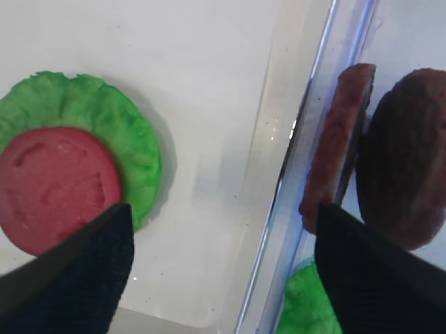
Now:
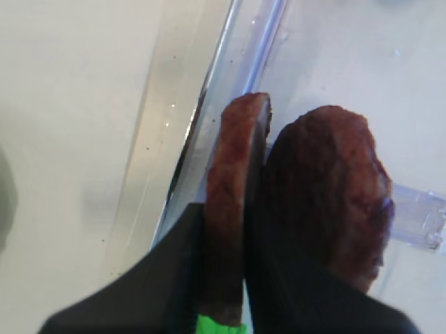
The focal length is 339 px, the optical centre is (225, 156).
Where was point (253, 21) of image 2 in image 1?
[350, 15]
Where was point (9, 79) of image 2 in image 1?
[173, 78]
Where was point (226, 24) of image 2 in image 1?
[327, 20]
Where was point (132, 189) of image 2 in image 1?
[255, 156]
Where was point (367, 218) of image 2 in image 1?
out of view
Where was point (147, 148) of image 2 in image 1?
[266, 123]
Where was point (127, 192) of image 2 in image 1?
[252, 158]
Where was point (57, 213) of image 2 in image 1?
[203, 174]
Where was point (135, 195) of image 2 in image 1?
[258, 160]
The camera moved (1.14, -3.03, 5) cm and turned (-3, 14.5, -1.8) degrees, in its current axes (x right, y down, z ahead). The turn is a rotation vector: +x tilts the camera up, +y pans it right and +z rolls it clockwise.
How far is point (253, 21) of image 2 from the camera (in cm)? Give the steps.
In image 1: (350, 15)
Lens distortion: small
Corrected for the turn = (350, 15) rotated by (3, -14.5, 1.8) degrees = (265, 5)
Shift in y = 5 - 21 = -16 px
Pixels from centre = 5 - 156 = -151 px
Depth = (focal length · move down - pixels from centre · move ahead) / shift = (339 · (-3.03) - (-151) · 5) / (-16) = (-1027.17 - (-755)) / (-16) = -272.17 / (-16) = 17.0 cm
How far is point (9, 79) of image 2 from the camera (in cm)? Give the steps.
In image 1: (173, 78)
Lens distortion: small
Corrected for the turn = (173, 78) rotated by (3, -14.5, 1.8) degrees = (81, 49)
Shift in x = 81 - 9 = 72 px
Pixels from centre = 81 - 225 = -144 px
Depth = (focal length · move right - pixels from centre · move ahead) / shift = (339 · 1.14 - (-144) · 5) / 72 = (386.46 - (-720)) / 72 = 1106.46 / 72 = 15.4 cm
